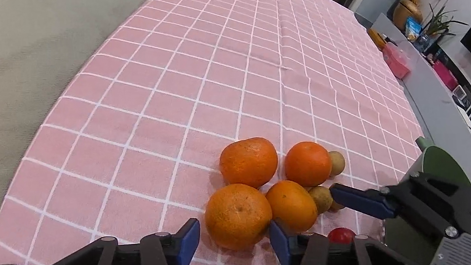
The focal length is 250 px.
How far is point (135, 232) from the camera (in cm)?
16.5
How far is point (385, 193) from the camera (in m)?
0.153
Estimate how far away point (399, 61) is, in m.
1.558
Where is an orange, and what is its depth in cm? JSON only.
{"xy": [237, 210], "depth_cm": 15.1}
